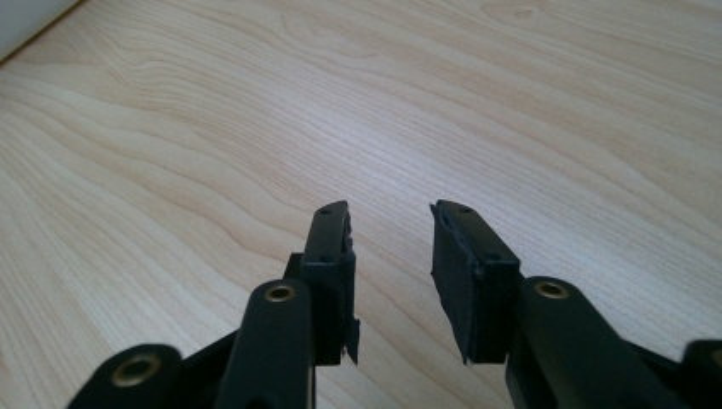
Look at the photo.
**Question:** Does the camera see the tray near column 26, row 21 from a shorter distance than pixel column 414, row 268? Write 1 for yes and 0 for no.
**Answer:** 0

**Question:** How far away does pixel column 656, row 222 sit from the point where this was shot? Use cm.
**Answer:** 14.7 cm

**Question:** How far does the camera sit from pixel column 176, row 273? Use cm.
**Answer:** 17.2 cm

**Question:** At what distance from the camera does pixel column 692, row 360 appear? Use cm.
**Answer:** 5.7 cm

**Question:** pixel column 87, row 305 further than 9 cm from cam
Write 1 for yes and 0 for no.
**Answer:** 1

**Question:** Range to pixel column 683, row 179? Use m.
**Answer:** 0.153 m

